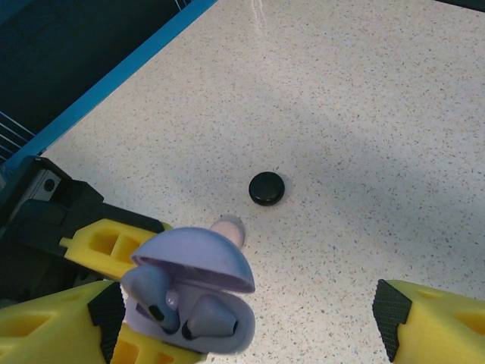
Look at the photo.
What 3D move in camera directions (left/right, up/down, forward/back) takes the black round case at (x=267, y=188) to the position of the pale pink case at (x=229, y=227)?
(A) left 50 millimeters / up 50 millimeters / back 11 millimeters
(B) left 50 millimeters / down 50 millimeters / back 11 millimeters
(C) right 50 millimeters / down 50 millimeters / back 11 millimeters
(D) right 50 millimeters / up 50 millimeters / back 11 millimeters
(B) left 50 millimeters / down 50 millimeters / back 11 millimeters
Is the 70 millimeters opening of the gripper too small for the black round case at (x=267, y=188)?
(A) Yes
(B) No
(B) No
